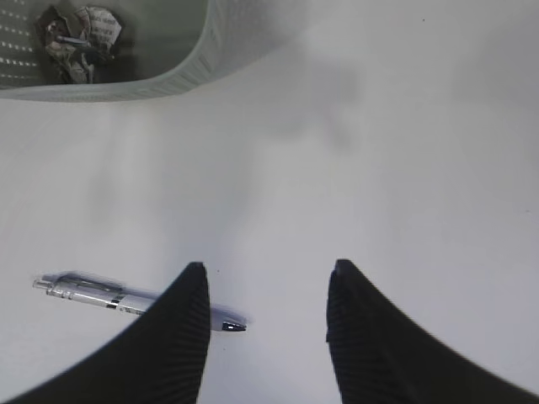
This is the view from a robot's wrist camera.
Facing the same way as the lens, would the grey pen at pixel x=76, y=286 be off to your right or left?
left
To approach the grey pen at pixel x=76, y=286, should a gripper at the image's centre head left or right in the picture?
left
